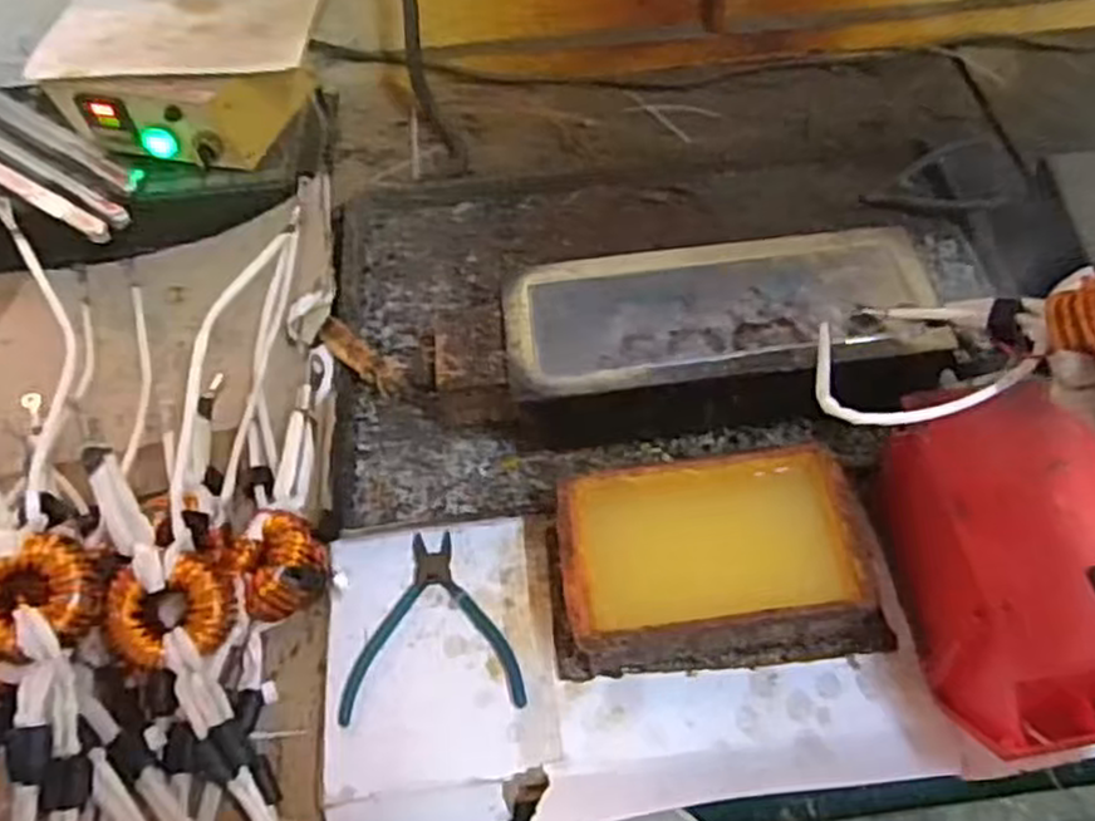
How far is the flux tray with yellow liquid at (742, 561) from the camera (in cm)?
64.7
